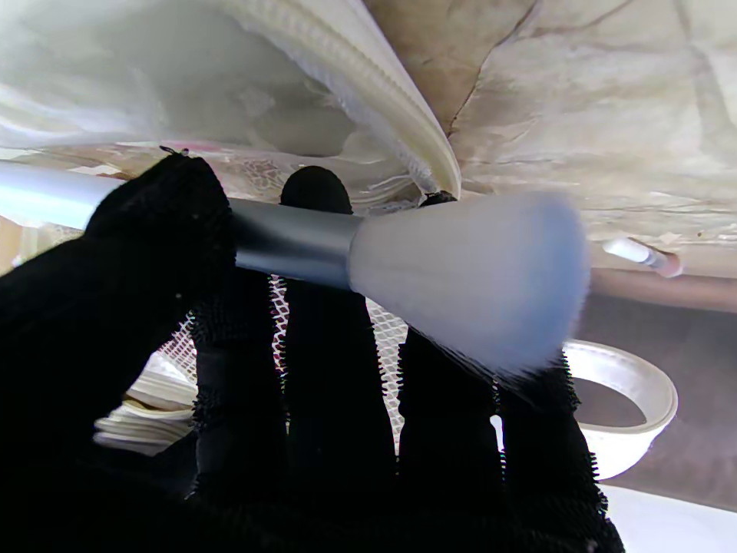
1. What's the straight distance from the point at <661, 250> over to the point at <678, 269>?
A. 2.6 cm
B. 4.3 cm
B
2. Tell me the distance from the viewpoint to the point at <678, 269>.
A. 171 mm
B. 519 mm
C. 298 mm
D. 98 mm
C
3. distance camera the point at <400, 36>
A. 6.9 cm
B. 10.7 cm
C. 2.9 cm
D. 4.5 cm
A
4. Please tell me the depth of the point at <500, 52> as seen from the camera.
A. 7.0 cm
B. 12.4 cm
A
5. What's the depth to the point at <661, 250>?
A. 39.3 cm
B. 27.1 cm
B
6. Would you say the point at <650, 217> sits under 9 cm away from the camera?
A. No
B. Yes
A
